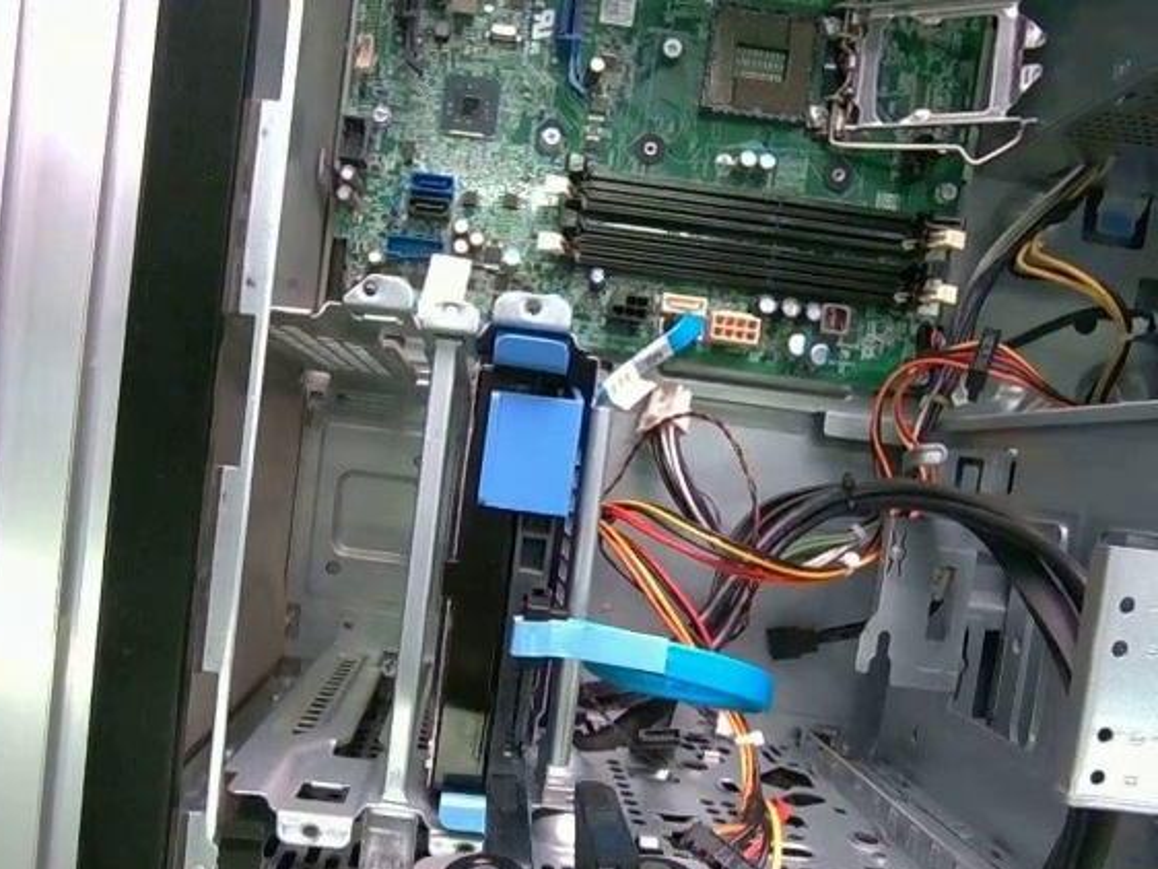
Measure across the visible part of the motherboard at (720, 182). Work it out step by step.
Real span: about 24.3 cm
Opposite edges: (340, 146), (959, 205)
Span in the image = sqrt((959 - 340)^2 + (205 - 146)^2) = 622 px
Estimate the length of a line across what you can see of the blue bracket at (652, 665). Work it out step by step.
Real span: about 6.1 cm
Opposite edges: (515, 635), (772, 692)
Span in the image = sqrt((772 - 515)^2 + (692 - 635)^2) = 263 px
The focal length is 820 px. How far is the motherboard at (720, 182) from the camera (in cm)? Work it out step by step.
Depth = focal length * real span / span in the image = 820 * 24.3 / 622 = 32.0 cm
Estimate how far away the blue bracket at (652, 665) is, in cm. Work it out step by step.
Depth = focal length * real span / span in the image = 820 * 6.1 / 263 = 19.0 cm
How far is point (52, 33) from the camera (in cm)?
32.9
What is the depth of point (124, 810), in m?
0.169
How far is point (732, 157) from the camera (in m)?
0.317
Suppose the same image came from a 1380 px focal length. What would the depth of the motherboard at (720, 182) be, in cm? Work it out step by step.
Depth = focal length * real span / span in the image = 1380 * 24.3 / 622 = 53.9 cm
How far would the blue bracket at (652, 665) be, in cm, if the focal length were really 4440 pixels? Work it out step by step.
Depth = focal length * real span / span in the image = 4440 * 6.1 / 263 = 103.0 cm
